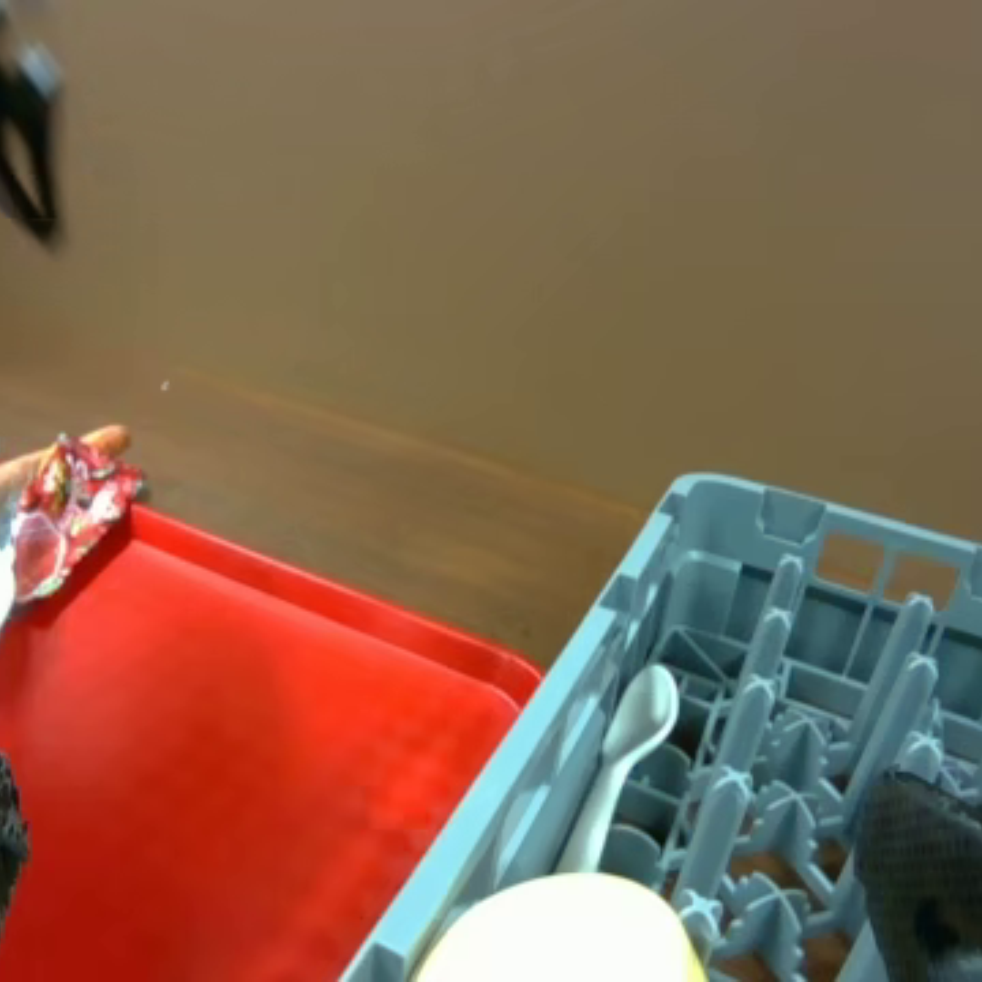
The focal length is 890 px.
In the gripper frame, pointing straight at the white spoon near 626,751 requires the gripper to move down.
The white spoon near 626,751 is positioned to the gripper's right.
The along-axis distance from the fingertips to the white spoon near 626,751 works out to 196 millimetres.
